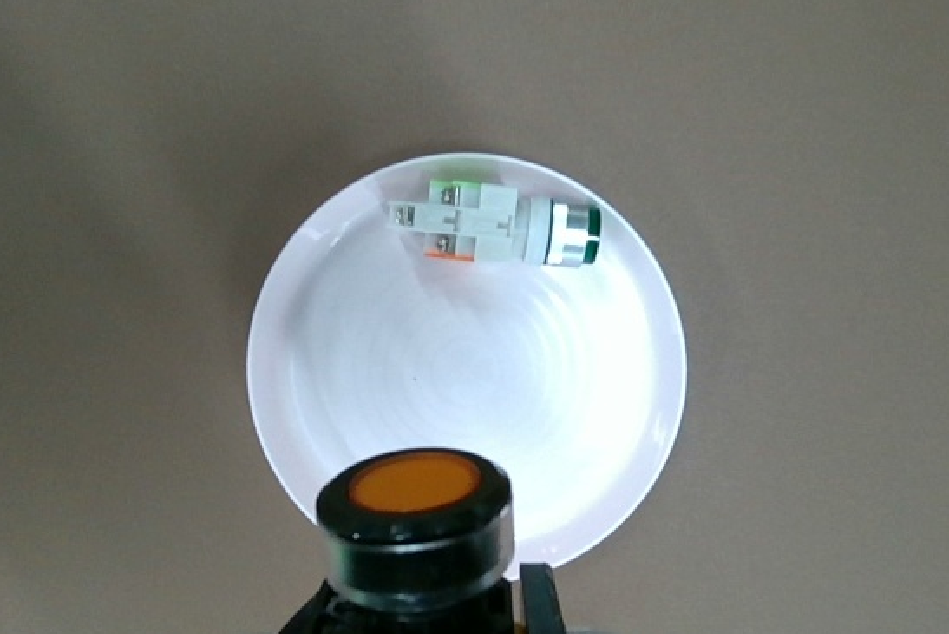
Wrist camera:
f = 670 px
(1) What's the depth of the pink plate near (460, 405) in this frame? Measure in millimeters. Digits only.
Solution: 300
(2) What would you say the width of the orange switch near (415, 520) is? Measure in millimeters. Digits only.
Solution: 32
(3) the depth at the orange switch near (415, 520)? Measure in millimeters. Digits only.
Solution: 113
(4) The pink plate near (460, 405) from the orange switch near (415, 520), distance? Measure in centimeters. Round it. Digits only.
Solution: 19
